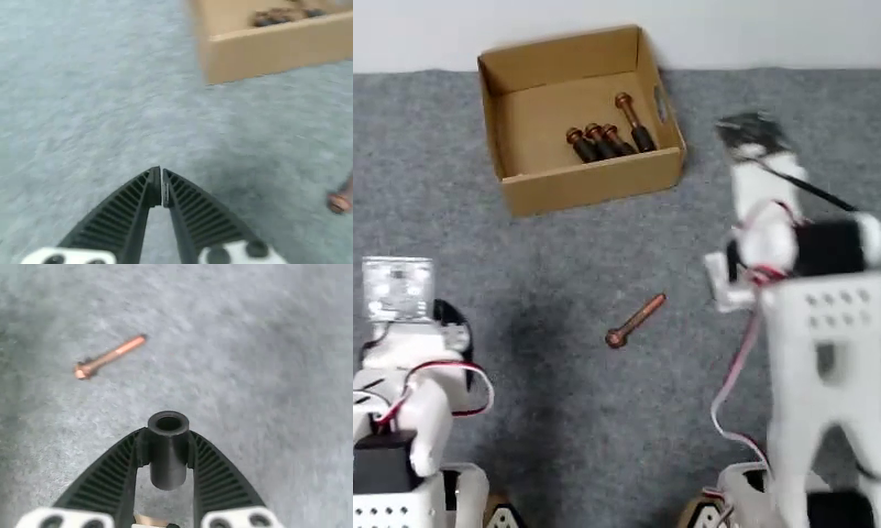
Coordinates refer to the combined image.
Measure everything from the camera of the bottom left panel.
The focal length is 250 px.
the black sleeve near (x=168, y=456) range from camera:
12 centimeters
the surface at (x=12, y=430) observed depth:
26 centimeters
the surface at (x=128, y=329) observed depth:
25 centimeters
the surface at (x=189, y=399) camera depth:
27 centimeters
